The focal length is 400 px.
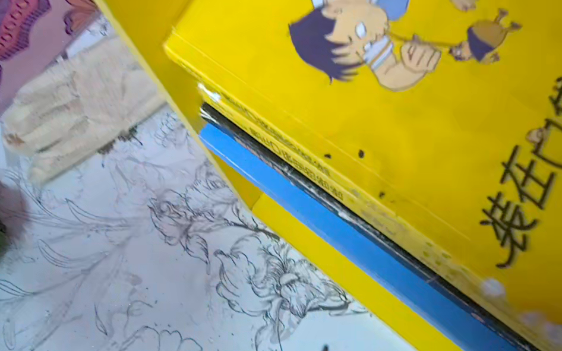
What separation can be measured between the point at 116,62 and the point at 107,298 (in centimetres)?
24.6

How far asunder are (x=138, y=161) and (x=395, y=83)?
0.324 metres

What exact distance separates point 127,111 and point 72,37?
0.221 m

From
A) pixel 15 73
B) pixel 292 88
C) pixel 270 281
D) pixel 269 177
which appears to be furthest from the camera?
pixel 15 73

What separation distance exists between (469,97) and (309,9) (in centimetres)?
7.2

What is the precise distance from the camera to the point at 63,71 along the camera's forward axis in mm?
460

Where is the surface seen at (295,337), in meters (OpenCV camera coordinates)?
(0.011, 0.119, 0.324)

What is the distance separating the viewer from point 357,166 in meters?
0.143

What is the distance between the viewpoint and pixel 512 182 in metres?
0.129

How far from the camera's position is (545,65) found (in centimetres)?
13.6

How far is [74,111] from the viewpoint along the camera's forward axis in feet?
1.422

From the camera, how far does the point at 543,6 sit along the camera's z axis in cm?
14.2

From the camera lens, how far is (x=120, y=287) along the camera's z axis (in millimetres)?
364

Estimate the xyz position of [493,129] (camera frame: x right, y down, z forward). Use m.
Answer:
(0.070, -0.015, 0.135)

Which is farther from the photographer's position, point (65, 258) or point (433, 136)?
point (65, 258)

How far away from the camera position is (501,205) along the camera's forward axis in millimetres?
128

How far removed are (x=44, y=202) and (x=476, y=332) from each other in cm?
40.5

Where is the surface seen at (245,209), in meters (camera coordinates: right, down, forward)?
(-0.034, 0.028, 0.372)

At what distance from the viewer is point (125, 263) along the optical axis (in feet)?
1.219

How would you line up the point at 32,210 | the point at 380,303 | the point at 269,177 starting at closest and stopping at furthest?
the point at 269,177 → the point at 380,303 → the point at 32,210

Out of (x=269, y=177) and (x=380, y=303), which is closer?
(x=269, y=177)

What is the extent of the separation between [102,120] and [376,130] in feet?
1.199

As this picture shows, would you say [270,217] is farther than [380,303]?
Yes
